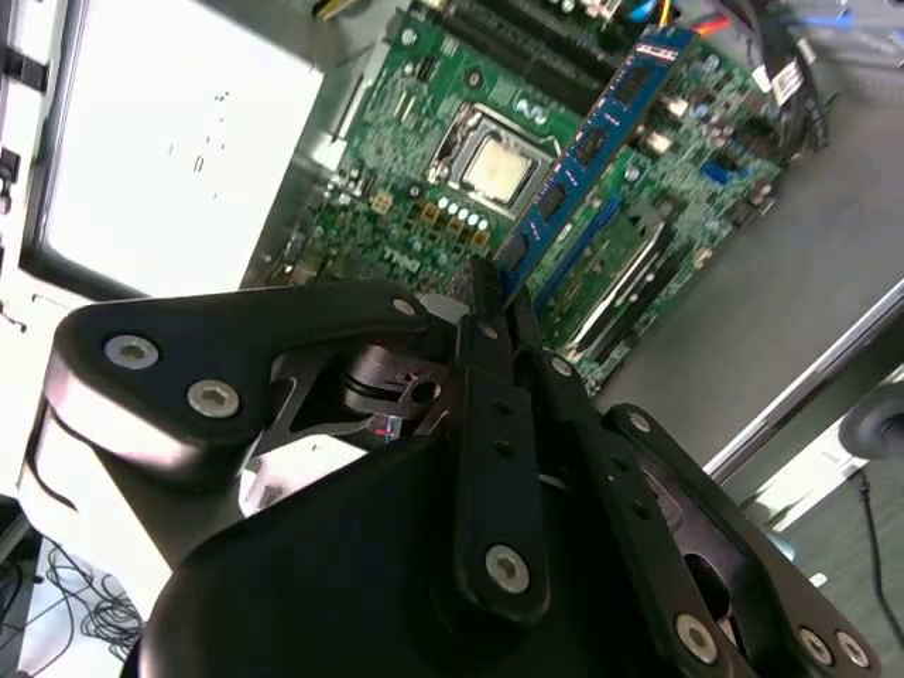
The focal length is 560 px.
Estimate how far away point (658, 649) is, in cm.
6.4
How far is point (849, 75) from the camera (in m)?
0.291
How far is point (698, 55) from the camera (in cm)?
31.3
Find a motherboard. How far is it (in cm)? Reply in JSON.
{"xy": [482, 98], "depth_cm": 32.6}
